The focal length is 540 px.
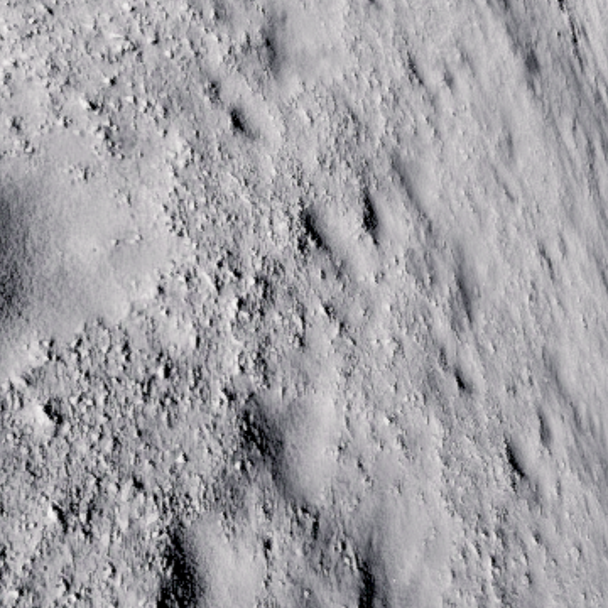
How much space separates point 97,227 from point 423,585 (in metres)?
4.42

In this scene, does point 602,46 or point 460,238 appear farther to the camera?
point 602,46

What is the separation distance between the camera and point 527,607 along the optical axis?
6612mm

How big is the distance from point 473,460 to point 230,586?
11.4ft

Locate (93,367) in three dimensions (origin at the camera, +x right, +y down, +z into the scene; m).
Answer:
(-1.44, 0.40, 3.94)

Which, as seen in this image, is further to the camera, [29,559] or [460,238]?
[460,238]

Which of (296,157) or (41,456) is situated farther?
(296,157)

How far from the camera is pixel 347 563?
503 centimetres

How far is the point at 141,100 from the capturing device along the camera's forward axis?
15.2 feet

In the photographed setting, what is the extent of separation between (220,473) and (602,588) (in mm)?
6317

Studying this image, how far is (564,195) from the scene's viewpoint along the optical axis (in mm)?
11228

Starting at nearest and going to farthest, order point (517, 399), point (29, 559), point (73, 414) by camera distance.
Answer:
point (29, 559)
point (73, 414)
point (517, 399)

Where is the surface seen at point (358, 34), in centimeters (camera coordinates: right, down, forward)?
(80, -393, 728)

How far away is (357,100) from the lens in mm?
6899

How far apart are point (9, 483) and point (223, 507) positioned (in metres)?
1.51

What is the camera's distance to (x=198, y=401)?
14.5 feet

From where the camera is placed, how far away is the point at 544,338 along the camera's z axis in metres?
8.86

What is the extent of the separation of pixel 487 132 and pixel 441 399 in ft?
17.6

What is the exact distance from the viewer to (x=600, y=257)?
38.5ft

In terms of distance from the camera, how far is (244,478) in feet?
14.9

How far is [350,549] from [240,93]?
445 cm

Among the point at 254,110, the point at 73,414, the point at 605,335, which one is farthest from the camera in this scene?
the point at 605,335

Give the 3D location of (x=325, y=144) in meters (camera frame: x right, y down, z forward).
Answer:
(0.26, -1.93, 6.22)
